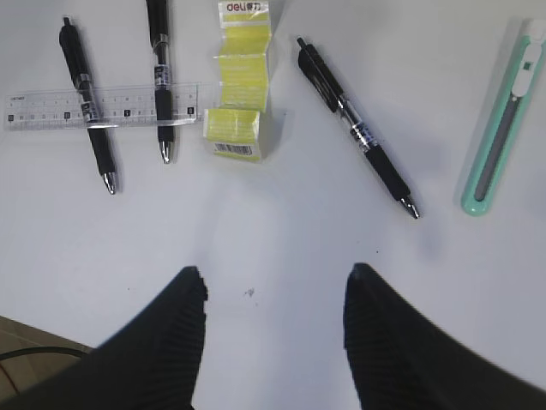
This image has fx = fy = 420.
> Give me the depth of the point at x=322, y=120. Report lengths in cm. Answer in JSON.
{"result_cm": 29.3}
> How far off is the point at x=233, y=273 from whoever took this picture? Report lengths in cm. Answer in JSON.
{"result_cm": 30.4}
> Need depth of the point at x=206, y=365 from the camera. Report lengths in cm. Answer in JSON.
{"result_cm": 30.7}
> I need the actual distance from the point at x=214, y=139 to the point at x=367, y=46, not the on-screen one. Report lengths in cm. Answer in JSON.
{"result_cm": 12.3}
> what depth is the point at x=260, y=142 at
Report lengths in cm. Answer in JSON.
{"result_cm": 28.5}
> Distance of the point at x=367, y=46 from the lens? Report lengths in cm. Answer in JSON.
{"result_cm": 28.7}
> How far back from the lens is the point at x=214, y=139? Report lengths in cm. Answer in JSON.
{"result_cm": 28.5}
